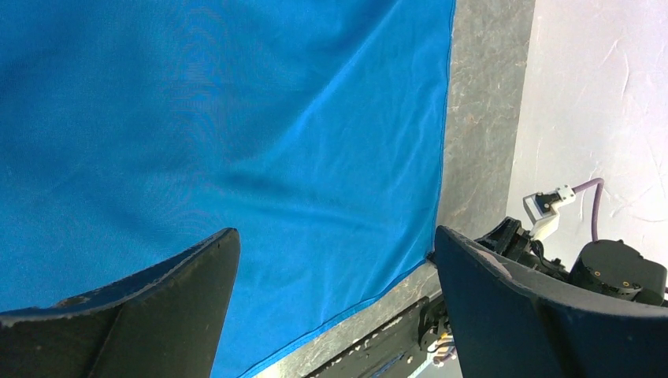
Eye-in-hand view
Input: Depth reading at the point at (x=481, y=335)?
Output: 9.9 cm
Input: In this picture, how far from the camera is the point at (x=132, y=203)?
Output: 19.8 cm
Input: Depth of the point at (x=103, y=59) from the viewer?
Output: 17.6 cm
Input: What distance separates the point at (x=369, y=164) from the camera?
Output: 35.8 cm
Input: Camera-wise, the point at (x=246, y=167) or the point at (x=634, y=235), which is closer?
Output: the point at (x=246, y=167)
Input: Straight-line distance, the point at (x=103, y=59) to the point at (x=634, y=235)?
Output: 83.8 cm
Input: What depth does the camera see the point at (x=139, y=166) at?
Output: 19.7 cm
Input: Find the real distance, not the image one, between the point at (x=132, y=203) and the point at (x=246, y=167).
Output: 7.9 cm
